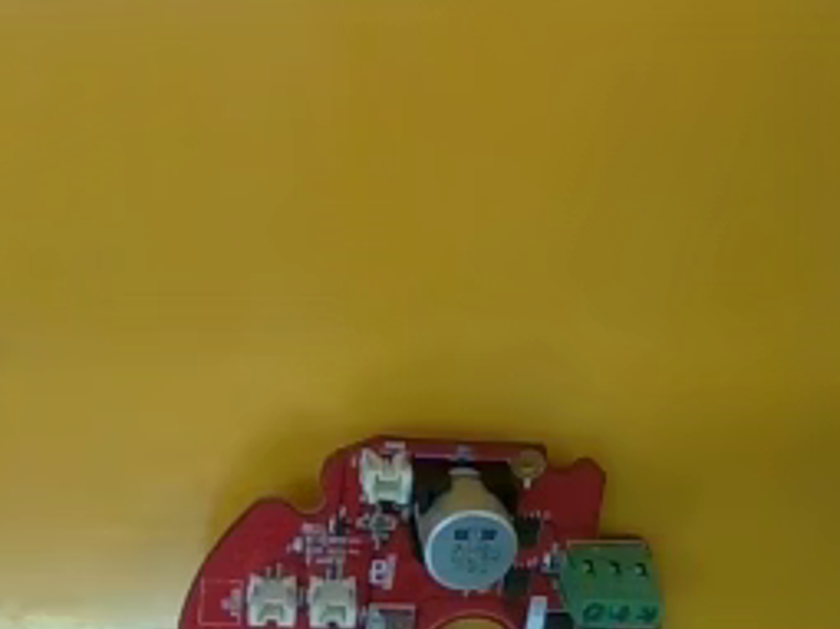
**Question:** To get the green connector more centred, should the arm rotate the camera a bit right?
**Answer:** yes

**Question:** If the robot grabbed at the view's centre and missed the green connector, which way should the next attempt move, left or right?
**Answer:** right

